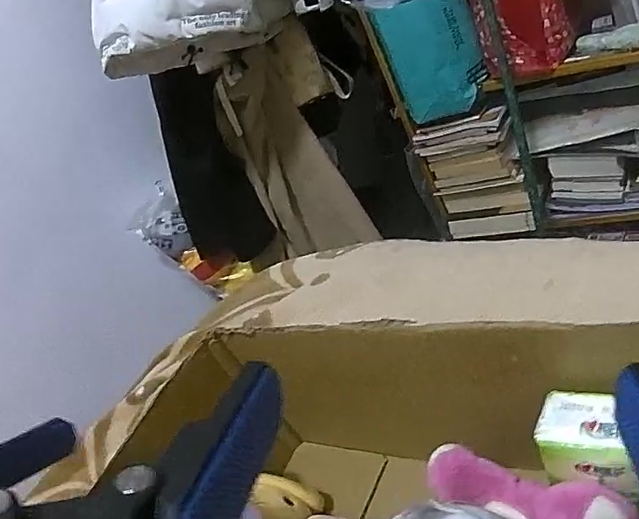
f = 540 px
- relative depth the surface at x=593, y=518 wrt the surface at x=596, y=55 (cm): -65
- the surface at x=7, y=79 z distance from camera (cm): 106
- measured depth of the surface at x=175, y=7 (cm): 79
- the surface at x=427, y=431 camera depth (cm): 27
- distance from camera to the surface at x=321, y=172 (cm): 117
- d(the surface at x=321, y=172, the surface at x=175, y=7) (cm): 50
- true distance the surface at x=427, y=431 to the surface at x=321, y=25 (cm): 108
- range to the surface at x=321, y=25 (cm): 115
